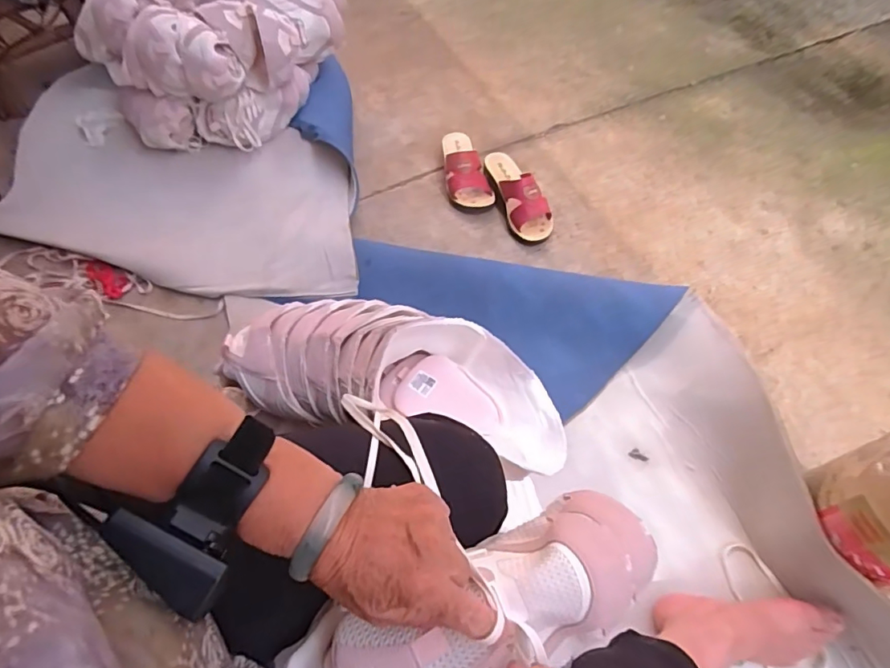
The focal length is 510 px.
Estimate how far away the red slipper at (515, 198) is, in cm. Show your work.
Opposite edges: (502, 152), (538, 243)
True size parallel to the image plane ~ 19.5 cm
Size in pixels = sqrt((538 - 502)**2 + (243 - 152)**2) = 98 px
Distance from the camera = focal length * true size / size in pixels = 510 * 19.5 / 98 = 101.5 cm
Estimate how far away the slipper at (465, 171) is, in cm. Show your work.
Opposite edges: (446, 134), (477, 209)
True size parallel to the image plane ~ 17.5 cm
Size in pixels = sqrt((477 - 446)**2 + (209 - 134)**2) = 81 px
Distance from the camera = focal length * true size / size in pixels = 510 * 17.5 / 81 = 110.2 cm
